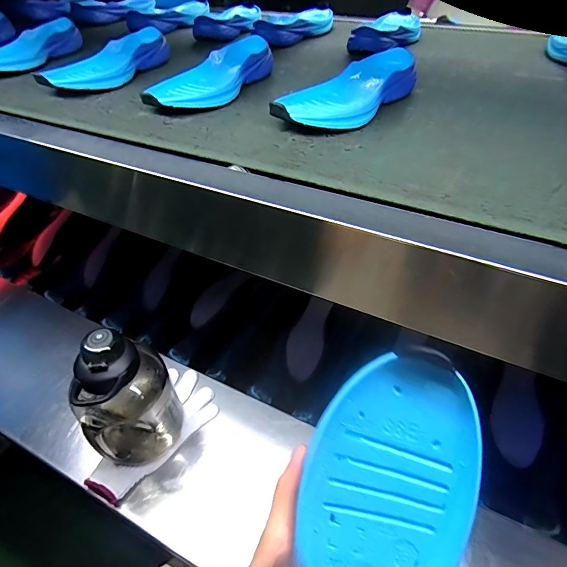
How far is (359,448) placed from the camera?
22.9 centimetres

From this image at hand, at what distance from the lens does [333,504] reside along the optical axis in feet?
0.745

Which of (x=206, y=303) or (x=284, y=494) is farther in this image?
(x=206, y=303)

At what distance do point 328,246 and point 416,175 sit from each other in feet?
1.356

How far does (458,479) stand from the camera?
0.694ft

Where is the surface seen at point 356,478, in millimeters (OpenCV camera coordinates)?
(44, 117, 227)

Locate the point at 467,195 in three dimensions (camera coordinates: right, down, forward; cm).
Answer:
(16.8, -8.1, 34.5)

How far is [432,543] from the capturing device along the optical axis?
0.210m

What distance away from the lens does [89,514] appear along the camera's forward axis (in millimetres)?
1302

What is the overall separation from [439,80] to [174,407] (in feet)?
2.135

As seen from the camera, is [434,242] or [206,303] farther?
[206,303]

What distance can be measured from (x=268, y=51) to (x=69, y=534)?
5.027 ft

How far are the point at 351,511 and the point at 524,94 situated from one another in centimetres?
57.1

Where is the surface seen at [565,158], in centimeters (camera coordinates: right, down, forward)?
(29.1, -12.9, 38.9)

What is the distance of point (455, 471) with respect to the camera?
213mm

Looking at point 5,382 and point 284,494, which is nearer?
point 284,494

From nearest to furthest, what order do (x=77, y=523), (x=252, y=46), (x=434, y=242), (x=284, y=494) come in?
1. (x=284, y=494)
2. (x=434, y=242)
3. (x=252, y=46)
4. (x=77, y=523)

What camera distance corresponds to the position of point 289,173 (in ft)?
1.266

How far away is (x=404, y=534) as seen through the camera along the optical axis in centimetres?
21.6

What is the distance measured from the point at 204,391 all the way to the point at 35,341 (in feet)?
1.315

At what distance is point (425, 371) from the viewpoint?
0.709 ft

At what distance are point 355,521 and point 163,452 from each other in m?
0.443

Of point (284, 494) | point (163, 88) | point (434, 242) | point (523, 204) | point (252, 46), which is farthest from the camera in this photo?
point (252, 46)
